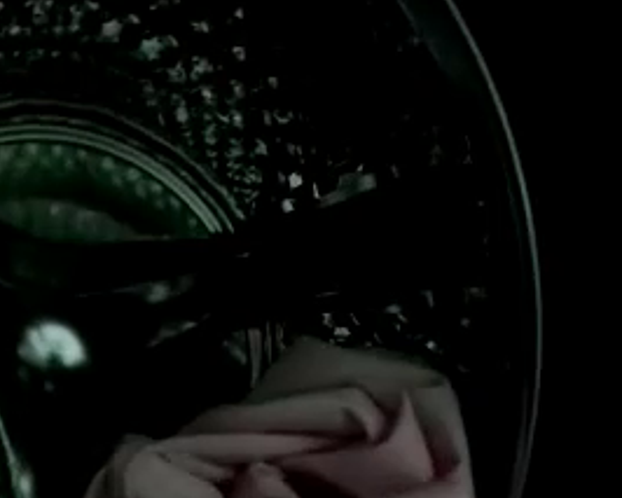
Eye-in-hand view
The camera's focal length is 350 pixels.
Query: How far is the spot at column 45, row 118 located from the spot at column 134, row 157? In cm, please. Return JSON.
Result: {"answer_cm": 11.6}
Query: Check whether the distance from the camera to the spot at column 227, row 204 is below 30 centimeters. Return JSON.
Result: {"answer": false}
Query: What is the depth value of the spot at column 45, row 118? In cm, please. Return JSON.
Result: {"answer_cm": 37.6}
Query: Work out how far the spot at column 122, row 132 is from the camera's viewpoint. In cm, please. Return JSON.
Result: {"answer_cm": 41.7}
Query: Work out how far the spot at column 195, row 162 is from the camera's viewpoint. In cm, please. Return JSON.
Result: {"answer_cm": 42.9}
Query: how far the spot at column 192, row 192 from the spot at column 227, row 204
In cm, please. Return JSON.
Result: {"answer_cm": 5.8}
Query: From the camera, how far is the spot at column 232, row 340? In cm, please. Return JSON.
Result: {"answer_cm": 44.4}
